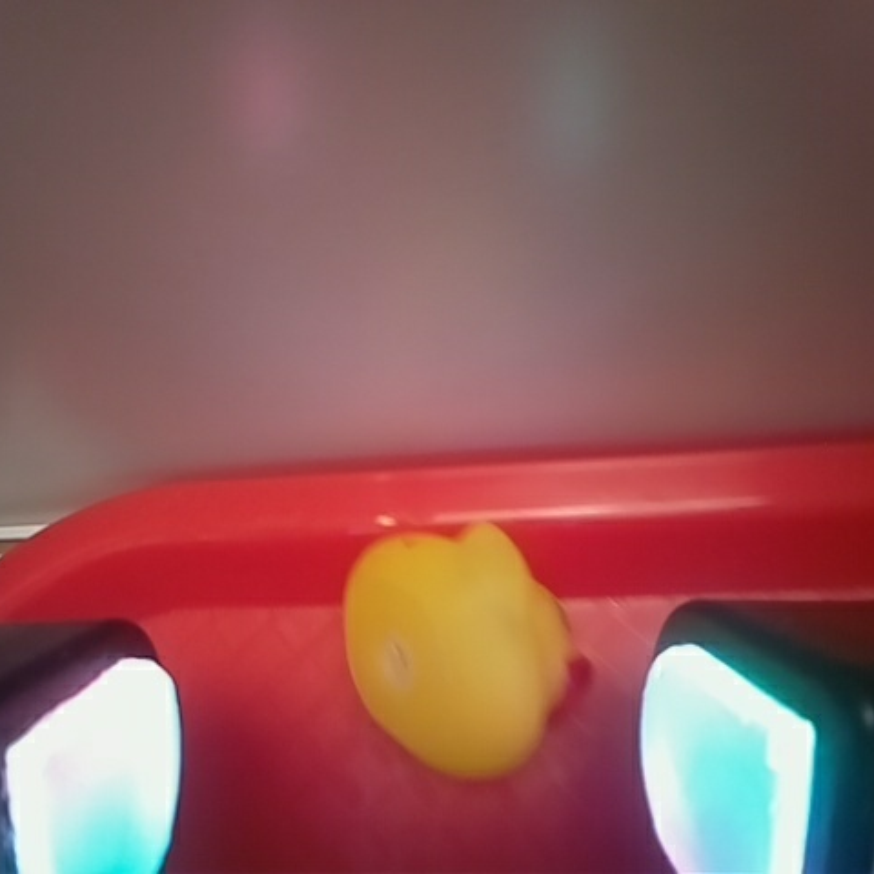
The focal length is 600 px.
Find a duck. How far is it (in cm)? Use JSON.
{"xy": [456, 647], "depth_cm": 7.7}
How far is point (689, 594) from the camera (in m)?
0.09
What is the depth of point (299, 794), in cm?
9.1
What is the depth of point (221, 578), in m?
0.10
